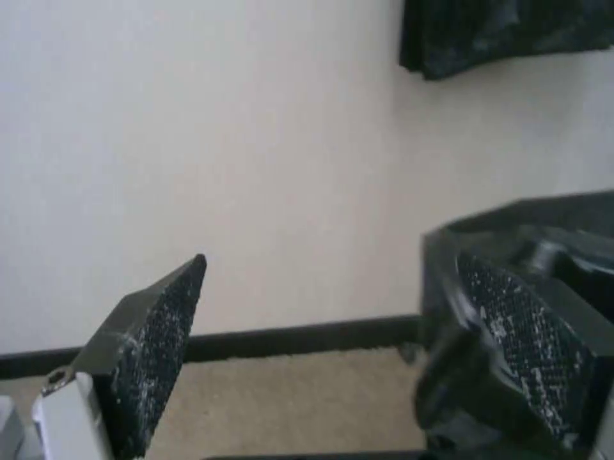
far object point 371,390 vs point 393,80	point 371,390
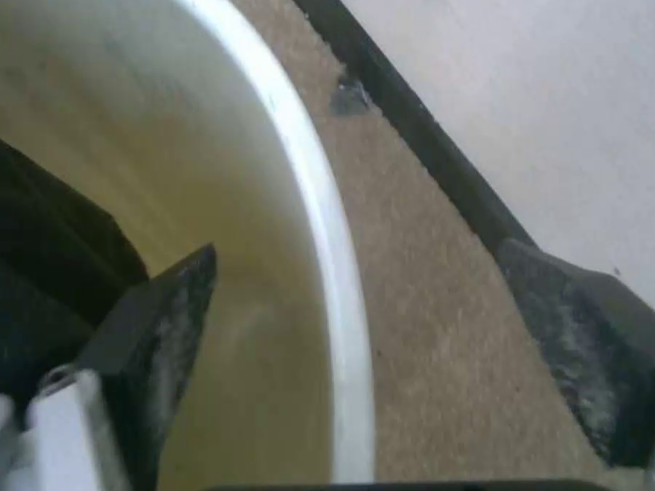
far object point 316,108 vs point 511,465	point 316,108
